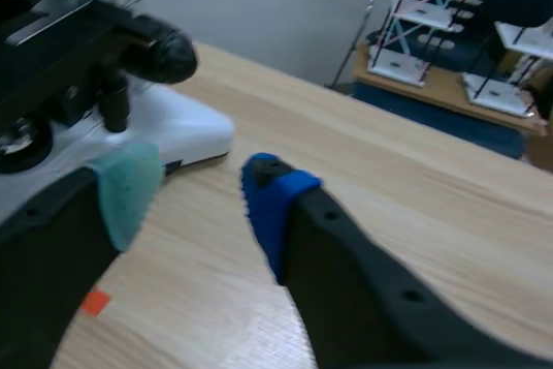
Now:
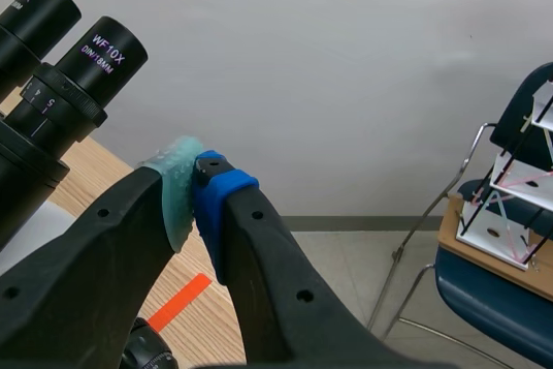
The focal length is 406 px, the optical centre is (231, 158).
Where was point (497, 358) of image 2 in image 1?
hidden
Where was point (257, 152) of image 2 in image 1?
[182, 32]
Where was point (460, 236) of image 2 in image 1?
[371, 68]
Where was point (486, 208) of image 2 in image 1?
[388, 48]
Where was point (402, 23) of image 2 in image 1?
out of view
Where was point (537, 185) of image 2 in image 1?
[425, 12]
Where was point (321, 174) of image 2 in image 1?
[244, 50]
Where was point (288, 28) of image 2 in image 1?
out of view
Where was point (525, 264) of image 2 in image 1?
[421, 81]
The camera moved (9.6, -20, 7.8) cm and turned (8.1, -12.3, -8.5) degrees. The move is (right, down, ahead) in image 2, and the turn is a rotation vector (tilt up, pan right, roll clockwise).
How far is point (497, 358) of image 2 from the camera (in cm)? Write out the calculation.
In image 1: hidden, so can't triangulate
Depth ≈ 124.2 cm
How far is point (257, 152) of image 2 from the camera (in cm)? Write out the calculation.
In image 1: (182, 32)
Lens distortion: small
Without the rotation = (182, 32) rotated by (-8.1, 12.3, 8.5) degrees = (284, 93)
Disparity in y = 93 − 152 = -59 px
Pixels from centre = 93 − 158 = -65 px
Depth = (focal length × move down − pixels from centre × move ahead) / disparity = (406 × (-20) − (-65) × 7.8) / (-59) = (-8120 − (-507)) / (-59) = -7613 / (-59) = 129.0 cm
